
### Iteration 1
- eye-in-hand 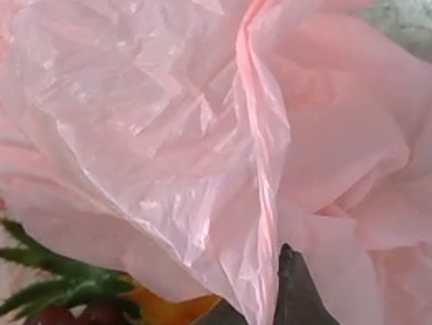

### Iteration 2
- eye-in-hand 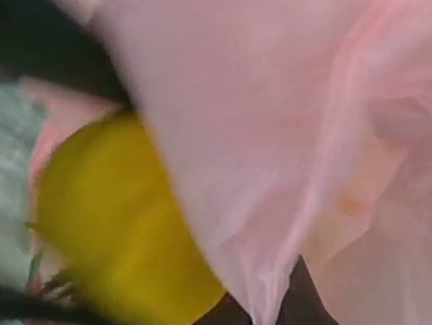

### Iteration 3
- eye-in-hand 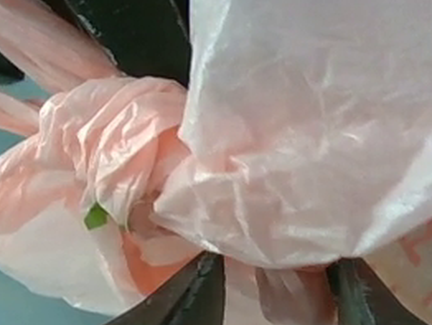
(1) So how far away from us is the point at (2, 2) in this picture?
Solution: ~13.7 centimeters
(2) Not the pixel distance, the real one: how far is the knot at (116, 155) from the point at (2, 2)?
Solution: ~4.0 centimeters
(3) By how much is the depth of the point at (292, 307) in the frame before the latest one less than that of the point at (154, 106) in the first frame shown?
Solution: 5.2 centimeters
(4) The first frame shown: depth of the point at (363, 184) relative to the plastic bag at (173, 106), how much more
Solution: ~2.4 centimeters
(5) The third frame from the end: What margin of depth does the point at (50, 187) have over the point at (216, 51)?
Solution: ~3.6 centimeters
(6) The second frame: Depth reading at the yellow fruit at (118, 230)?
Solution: ~16.4 centimeters
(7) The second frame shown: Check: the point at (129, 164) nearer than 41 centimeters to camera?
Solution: yes
